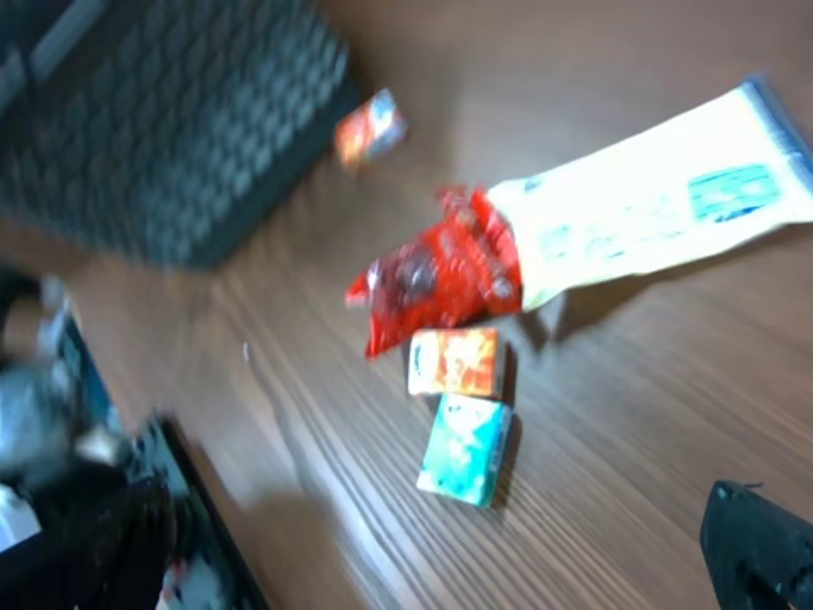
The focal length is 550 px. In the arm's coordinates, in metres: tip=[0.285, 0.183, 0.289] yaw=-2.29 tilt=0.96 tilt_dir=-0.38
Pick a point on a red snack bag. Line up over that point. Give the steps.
Red snack bag: at (446, 280)
Spot straight below the gripper: (650, 552)
Offset right in the image: about -0.125 m
Offset up in the image: about 0.205 m
Image right, in the arm's axes = (cos(yaw), sin(yaw)) = (cos(-2.29), sin(-2.29)) = (-0.659, -0.752)
Image up, in the arm's axes = (-sin(yaw), cos(yaw)) = (0.752, -0.659)
Move = offset right * image right + offset up * image up = -0.125 * (-0.659, -0.752) + 0.205 * (0.752, -0.659) = (0.237, -0.041) m
Target = tip + move = (0.285, 0.183) + (0.237, -0.041) = (0.522, 0.142) m
Length of the move = sqrt(0.237^2 + (-0.041)^2) = 0.241 m
Lined up before the move (within 0.02 m)? 0.241 >= 0.02, so no
